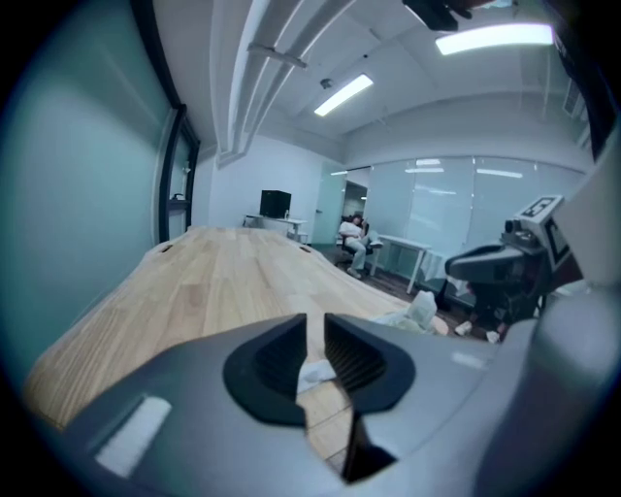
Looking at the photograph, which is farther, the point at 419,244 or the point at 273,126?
the point at 273,126

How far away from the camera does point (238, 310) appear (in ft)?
0.863

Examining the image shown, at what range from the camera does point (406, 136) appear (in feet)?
8.214

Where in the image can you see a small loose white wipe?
(315, 372)

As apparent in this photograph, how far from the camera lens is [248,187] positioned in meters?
2.964

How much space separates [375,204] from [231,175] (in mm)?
3355

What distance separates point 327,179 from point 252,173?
2.027 metres

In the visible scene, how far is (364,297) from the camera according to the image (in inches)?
15.12

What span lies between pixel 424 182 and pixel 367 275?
2171mm

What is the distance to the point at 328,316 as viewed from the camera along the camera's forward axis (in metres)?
0.102

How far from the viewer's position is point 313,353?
0.195 meters

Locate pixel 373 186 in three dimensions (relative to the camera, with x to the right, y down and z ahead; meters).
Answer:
(1.525, -1.411, 3.414)

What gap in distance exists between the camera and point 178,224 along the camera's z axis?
4.822 ft

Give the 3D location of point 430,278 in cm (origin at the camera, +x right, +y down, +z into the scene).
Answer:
(158.4, 48.2, 163.0)

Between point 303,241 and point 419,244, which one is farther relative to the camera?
point 303,241

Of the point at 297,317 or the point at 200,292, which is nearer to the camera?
the point at 297,317

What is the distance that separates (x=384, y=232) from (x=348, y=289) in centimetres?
311.1

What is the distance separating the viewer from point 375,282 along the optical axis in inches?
91.82
